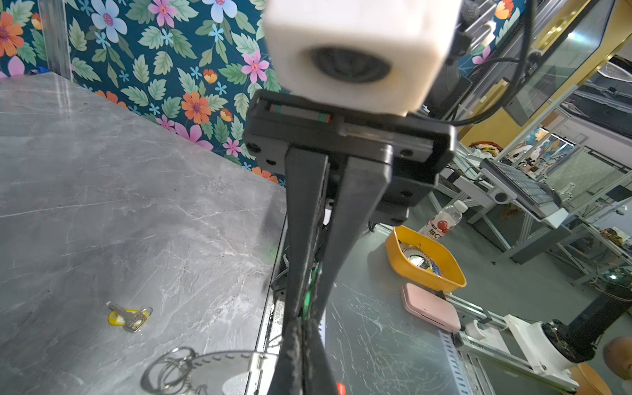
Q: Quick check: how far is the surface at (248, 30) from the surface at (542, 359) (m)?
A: They're about 1.125 metres apart.
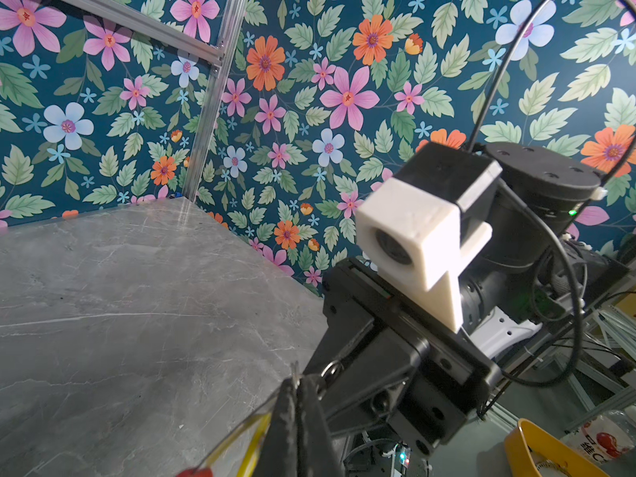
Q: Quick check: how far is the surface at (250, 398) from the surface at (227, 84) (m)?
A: They're about 0.743 metres apart.
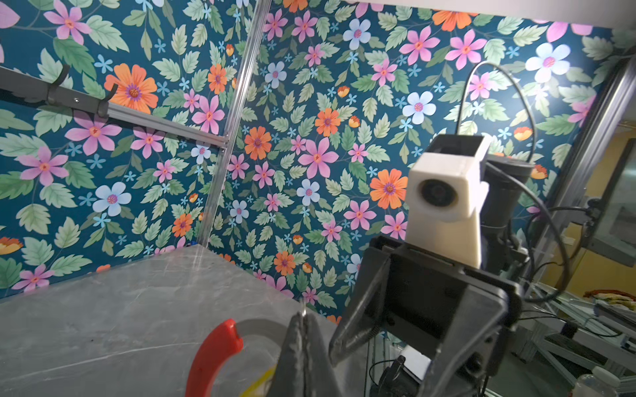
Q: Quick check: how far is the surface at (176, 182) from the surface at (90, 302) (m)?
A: They're about 0.368 metres apart.
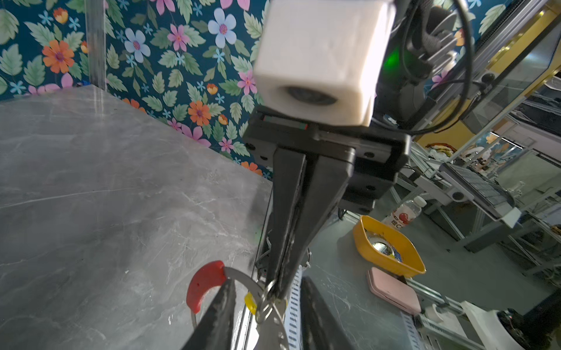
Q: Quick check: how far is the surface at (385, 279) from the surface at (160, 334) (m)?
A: They're about 0.604 metres apart.
